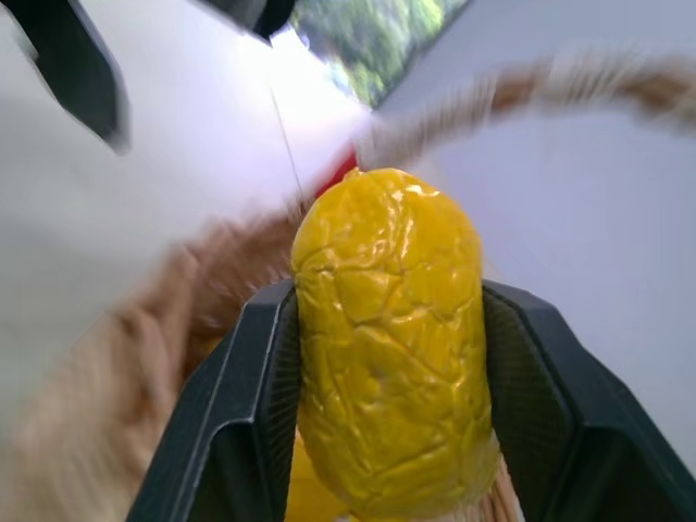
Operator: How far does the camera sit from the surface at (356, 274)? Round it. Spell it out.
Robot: eight centimetres
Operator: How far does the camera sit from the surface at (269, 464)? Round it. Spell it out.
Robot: six centimetres
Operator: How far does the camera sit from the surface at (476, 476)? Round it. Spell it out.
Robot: eight centimetres
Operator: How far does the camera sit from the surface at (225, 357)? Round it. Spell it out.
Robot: seven centimetres
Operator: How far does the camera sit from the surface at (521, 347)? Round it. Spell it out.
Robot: seven centimetres
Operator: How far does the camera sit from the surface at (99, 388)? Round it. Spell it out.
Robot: eleven centimetres
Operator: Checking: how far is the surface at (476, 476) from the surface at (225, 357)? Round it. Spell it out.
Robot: five centimetres
